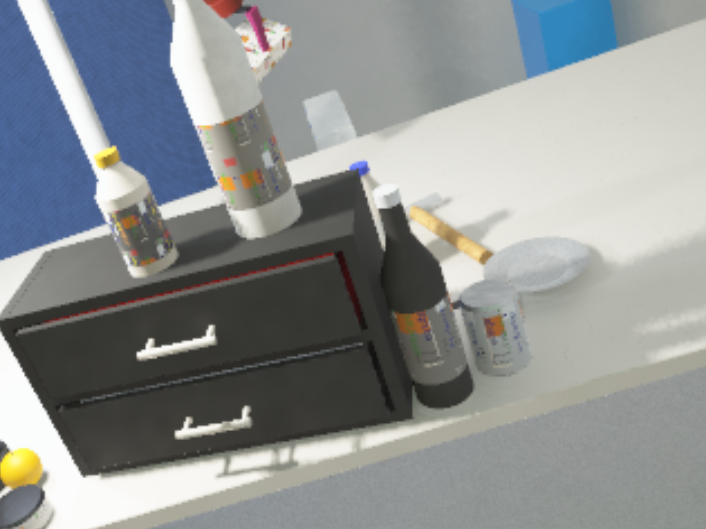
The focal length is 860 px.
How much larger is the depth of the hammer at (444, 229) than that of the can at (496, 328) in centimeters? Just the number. 39
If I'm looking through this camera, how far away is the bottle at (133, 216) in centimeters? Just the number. 103
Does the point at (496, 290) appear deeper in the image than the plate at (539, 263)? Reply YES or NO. NO
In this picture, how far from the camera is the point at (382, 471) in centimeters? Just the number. 241
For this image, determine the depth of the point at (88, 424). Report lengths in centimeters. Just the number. 115
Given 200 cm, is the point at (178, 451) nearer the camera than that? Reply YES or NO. YES
